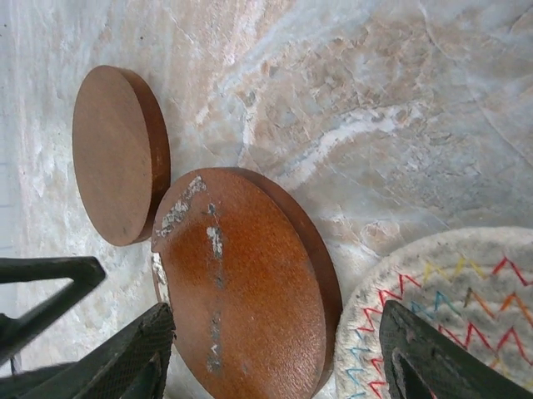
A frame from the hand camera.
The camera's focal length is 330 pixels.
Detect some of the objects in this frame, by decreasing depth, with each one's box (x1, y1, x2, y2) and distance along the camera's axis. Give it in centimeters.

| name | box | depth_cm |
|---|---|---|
| brown wooden disc | [72, 66, 171, 246] | 18.4 |
| brown wooden disc | [152, 168, 341, 399] | 12.6 |
| white embroidered fabric coaster | [335, 227, 533, 399] | 8.0 |

